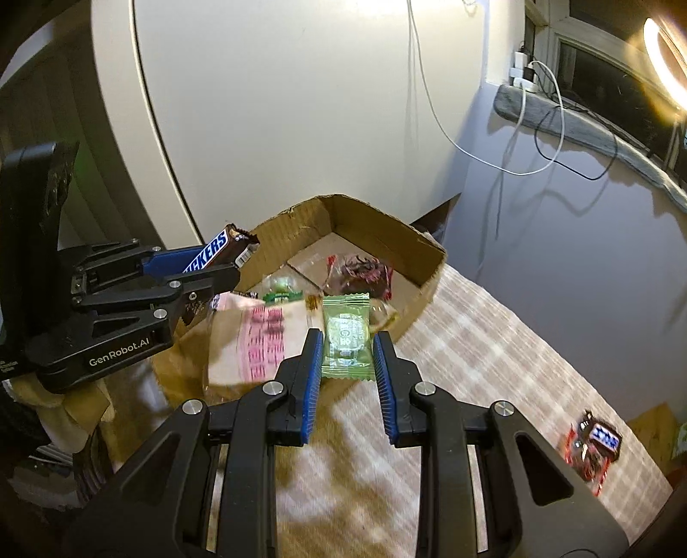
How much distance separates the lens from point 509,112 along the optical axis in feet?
1.357

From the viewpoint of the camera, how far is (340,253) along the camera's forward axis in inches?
12.53

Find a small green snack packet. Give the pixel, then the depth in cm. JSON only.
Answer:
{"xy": [346, 339], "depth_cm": 12.1}

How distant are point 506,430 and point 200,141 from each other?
0.971 feet

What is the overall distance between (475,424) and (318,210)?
0.288m

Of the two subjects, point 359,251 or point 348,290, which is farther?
point 359,251

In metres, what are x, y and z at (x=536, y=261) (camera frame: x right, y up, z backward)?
(0.499, 0.025, -0.559)

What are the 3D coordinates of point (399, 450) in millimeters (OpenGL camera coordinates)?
(44, -143, -173)

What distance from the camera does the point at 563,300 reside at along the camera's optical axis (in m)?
0.520

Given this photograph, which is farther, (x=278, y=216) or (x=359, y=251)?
(x=359, y=251)

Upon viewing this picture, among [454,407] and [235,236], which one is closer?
[454,407]

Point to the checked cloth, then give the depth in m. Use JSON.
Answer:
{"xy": [494, 365], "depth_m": 0.213}

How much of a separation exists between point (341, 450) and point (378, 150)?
390mm

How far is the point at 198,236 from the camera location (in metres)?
0.264

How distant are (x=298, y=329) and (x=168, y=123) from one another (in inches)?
8.77

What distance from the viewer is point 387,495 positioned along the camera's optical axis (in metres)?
0.146

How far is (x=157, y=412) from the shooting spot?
184 millimetres

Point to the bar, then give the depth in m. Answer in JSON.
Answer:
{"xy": [213, 253], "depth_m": 0.162}

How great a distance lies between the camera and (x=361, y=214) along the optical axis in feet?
0.975

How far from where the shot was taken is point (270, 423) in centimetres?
6.4
